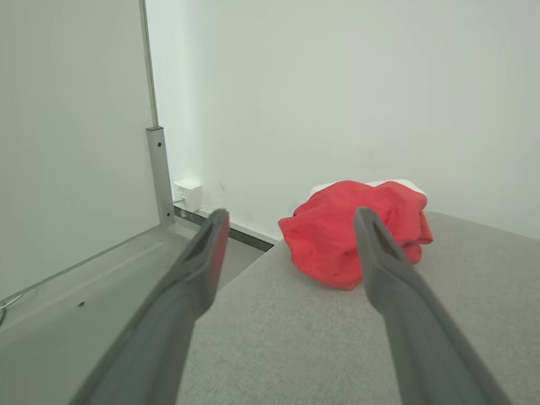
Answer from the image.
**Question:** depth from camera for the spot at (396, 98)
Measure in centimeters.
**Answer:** 62.3 centimetres.

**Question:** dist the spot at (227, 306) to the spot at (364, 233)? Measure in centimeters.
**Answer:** 27.4 centimetres.

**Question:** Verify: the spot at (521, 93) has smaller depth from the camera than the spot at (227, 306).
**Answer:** No.

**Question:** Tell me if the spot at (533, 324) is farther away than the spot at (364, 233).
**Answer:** Yes.

